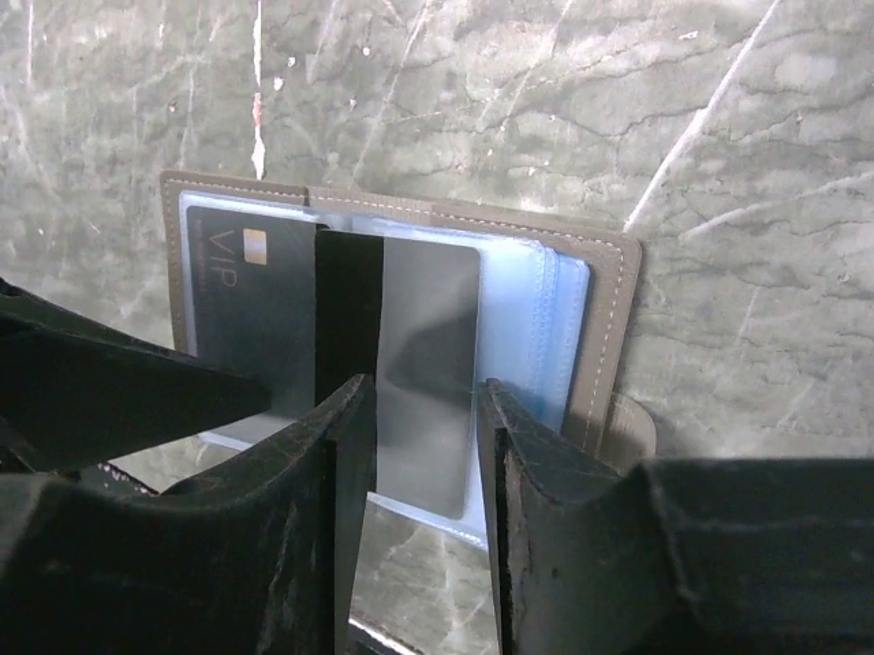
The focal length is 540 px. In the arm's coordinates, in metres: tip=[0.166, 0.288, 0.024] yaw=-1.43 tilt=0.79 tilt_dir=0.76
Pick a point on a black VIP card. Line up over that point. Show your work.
Black VIP card: at (250, 259)
Going straight down, the gripper lands at: (449, 375)
Gap right in the picture ~ -0.070 m
Gap up in the picture ~ 0.029 m
Picture right, in the arm's axes = (cos(yaw), sin(yaw)) = (cos(-1.43), sin(-1.43)) = (0.140, -0.990)
Picture up, in the arm's axes = (-sin(yaw), cos(yaw)) = (0.990, 0.140)
Move = gap right * picture right + gap up * picture up = -0.070 * (0.140, -0.990) + 0.029 * (0.990, 0.140) = (0.019, 0.073) m
Target = tip + move = (0.166, 0.288) + (0.019, 0.073) = (0.185, 0.361) m
Distance to move = sqrt(0.019**2 + 0.073**2) = 0.075 m
Lined up to begin with (within 0.02 m)? 0.075 >= 0.02, so no
